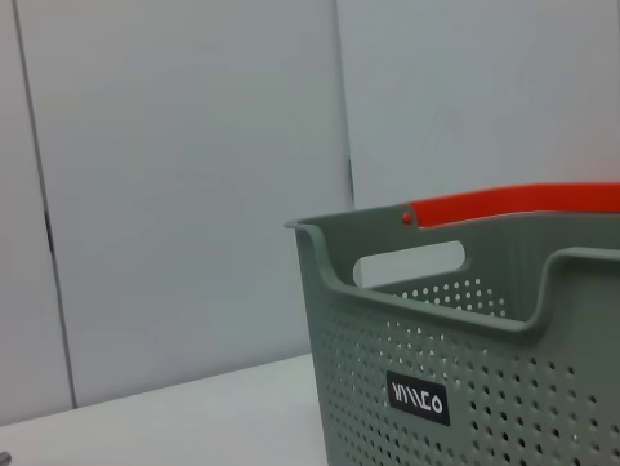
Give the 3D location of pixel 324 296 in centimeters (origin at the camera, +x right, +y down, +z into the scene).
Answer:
(1.0, 4.2, 52.5)

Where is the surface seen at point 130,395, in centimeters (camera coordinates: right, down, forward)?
(-20.4, 18.5, 89.1)

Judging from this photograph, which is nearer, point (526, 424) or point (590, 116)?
point (526, 424)

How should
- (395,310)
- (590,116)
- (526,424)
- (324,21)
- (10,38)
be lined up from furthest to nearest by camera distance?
(324,21)
(10,38)
(590,116)
(395,310)
(526,424)

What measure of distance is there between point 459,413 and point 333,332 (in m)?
0.134

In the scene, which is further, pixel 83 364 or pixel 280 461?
pixel 83 364

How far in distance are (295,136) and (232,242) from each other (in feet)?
0.492

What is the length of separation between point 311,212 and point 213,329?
186 millimetres

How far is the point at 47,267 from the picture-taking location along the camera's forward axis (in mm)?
857

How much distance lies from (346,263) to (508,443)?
0.834 ft

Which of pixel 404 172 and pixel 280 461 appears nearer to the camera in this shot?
pixel 280 461

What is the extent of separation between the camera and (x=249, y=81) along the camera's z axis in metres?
0.918

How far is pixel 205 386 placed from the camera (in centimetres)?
87.2

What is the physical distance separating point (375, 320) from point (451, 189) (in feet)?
1.221

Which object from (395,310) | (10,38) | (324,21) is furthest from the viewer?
(324,21)

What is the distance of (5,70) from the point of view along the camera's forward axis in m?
0.823

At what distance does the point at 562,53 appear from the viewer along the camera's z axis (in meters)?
0.662

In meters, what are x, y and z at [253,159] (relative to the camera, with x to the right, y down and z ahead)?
(-0.068, -0.088, 0.929)

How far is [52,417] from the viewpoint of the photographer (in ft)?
2.721

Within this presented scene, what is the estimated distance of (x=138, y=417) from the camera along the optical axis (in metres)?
0.797

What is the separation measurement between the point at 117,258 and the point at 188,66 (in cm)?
23.4

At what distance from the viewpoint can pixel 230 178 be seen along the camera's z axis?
0.920m

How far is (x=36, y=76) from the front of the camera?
835 millimetres
